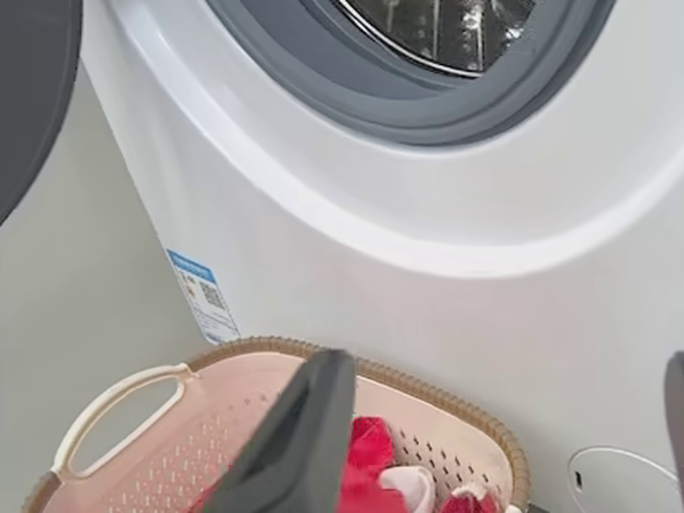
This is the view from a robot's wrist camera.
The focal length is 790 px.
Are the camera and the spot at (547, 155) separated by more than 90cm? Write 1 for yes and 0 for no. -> 0
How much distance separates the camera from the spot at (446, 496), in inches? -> 19.1in.
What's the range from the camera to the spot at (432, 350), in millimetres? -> 492mm.
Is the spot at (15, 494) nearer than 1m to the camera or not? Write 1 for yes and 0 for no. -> 1
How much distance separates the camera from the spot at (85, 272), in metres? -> 0.940m.
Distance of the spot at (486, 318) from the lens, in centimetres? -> 43.8cm.
